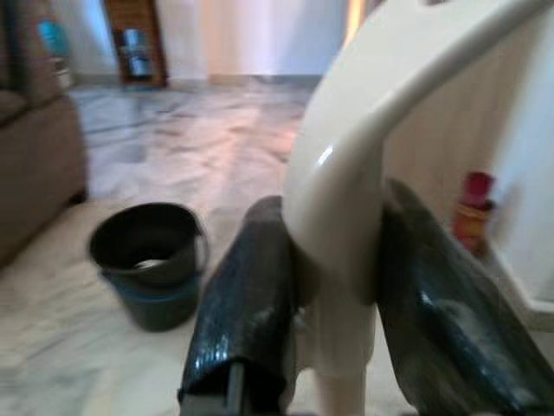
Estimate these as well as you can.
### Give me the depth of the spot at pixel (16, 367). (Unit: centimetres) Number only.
92.0

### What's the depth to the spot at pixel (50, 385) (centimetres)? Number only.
87.8

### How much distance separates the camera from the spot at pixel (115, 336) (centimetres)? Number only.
97.7

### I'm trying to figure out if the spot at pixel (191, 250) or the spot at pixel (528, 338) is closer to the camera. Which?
spot at pixel (528, 338)

